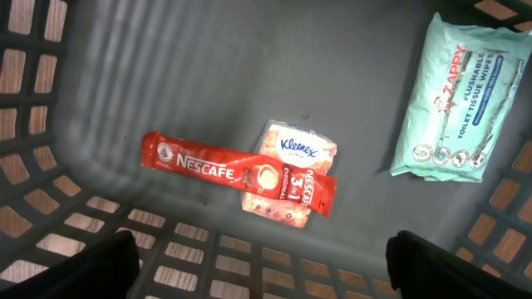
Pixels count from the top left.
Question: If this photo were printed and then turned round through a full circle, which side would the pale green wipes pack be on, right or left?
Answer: right

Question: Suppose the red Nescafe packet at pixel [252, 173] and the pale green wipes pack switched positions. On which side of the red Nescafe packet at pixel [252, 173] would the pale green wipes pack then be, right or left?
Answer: left

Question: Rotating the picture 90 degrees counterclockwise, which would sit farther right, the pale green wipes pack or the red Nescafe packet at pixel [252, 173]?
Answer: the red Nescafe packet

